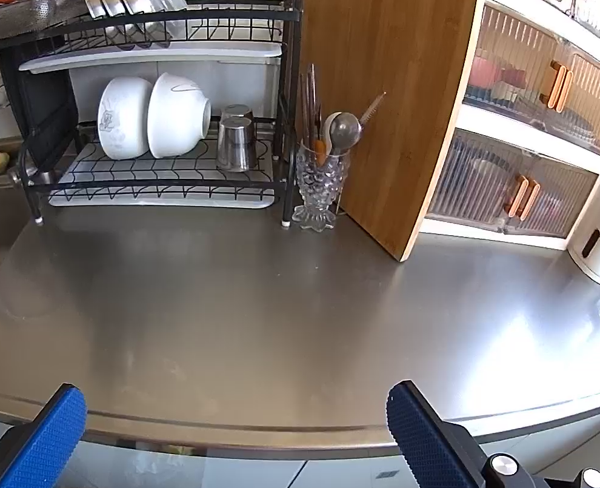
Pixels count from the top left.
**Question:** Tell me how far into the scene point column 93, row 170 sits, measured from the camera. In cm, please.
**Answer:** 56.5 centimeters

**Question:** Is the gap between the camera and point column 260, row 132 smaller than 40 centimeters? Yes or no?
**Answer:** No

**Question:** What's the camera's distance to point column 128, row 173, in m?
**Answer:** 0.568 meters

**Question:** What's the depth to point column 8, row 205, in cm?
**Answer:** 63.2 centimeters

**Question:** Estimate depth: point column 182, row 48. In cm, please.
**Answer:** 40.5 centimeters

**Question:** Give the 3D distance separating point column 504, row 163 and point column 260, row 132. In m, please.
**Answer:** 0.460 meters

